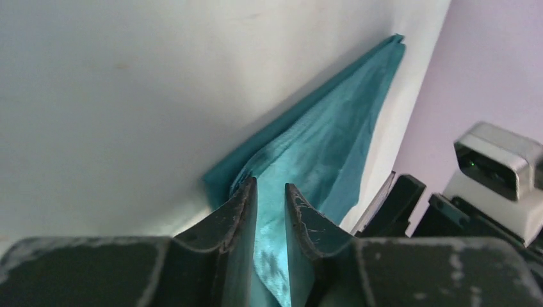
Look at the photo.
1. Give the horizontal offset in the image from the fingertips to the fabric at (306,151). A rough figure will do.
right by 25 mm
